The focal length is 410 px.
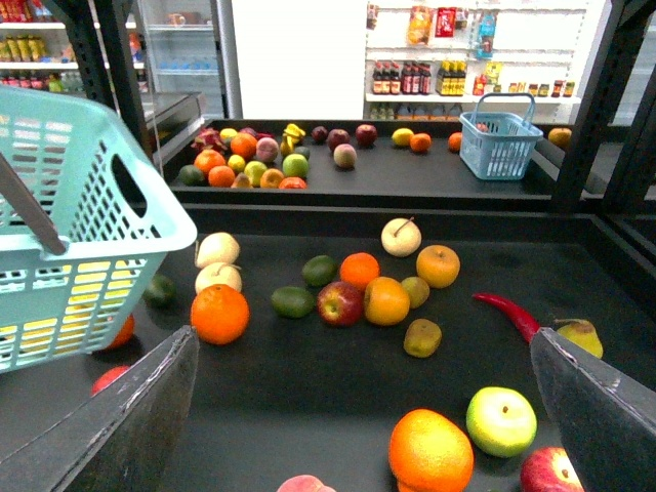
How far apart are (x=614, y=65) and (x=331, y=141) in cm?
90.1

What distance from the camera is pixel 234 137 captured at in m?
1.451

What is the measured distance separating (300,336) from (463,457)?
0.335 m

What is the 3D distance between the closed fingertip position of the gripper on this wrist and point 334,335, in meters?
0.618

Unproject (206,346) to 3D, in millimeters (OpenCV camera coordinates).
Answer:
(-203, 161, 684)

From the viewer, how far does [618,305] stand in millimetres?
779

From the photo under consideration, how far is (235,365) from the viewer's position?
2.138ft

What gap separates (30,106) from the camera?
0.448 m

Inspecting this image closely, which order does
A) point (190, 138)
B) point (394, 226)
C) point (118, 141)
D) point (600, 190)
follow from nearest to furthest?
1. point (118, 141)
2. point (394, 226)
3. point (600, 190)
4. point (190, 138)

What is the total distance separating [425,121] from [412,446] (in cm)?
149.9

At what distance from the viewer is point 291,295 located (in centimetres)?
73.6

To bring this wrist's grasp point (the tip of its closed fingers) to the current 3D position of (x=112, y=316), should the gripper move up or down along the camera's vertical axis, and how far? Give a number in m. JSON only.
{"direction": "down", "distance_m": 0.041}

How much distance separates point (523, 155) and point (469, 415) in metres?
1.032

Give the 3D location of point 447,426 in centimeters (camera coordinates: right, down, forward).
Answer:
(13.7, 20.2, 46.6)

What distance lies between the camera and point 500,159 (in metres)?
1.305

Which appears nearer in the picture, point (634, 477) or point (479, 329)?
point (634, 477)

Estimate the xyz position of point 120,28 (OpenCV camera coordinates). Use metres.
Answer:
(-0.433, -0.466, 0.844)

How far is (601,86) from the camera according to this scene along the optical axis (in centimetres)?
84.4

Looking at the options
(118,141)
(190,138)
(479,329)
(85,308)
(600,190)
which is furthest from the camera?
(190,138)

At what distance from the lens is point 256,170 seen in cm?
123.1

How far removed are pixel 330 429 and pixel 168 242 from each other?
356 mm

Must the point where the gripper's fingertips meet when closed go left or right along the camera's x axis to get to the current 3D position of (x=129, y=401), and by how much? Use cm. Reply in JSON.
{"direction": "left", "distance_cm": 4.3}

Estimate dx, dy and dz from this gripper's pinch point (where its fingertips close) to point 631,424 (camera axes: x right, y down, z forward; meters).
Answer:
(0.045, 0.008, -0.030)

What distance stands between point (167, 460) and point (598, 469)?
86 millimetres

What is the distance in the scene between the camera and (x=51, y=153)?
48.7cm

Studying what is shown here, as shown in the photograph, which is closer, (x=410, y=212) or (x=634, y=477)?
(x=634, y=477)

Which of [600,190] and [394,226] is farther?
[600,190]
